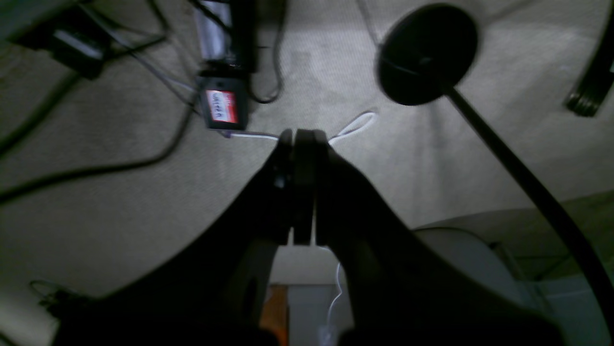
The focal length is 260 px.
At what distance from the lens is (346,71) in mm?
486

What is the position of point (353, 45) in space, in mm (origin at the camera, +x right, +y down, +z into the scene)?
(80, -220, 454)

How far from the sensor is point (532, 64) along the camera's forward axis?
49.5 cm

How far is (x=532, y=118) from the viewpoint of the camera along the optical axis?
582mm

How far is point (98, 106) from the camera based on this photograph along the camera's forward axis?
1.590 feet

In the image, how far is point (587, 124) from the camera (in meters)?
0.598

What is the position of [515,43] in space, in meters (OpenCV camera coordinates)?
(0.373, -0.232, 0.466)

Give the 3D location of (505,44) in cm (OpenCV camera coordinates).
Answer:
(35.6, -23.1, 46.8)

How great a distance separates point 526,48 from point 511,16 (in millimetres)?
78

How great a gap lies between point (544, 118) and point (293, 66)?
22.51 inches

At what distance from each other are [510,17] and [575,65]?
195 millimetres

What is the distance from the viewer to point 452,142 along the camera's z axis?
615 millimetres

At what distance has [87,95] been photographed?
0.469 metres

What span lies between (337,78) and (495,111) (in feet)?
1.189

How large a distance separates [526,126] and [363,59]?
1.415 feet

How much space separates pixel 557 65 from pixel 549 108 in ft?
0.346

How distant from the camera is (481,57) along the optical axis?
0.482m

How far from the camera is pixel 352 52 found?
0.460m
